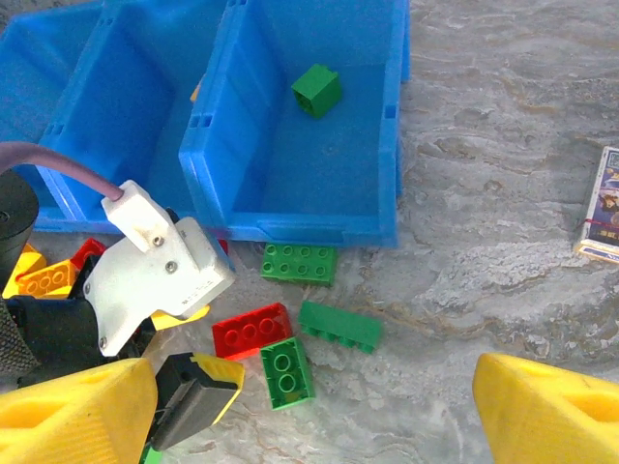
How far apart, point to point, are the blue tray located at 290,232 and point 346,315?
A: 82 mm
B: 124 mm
A: 82 mm

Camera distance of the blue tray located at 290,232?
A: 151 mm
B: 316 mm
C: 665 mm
B: 316 mm

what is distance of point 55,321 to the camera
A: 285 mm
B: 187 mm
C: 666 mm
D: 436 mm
B: 187 mm

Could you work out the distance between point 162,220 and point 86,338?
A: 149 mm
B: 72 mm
B: 72 mm

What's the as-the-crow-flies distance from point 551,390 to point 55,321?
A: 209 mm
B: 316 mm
A: 209 mm

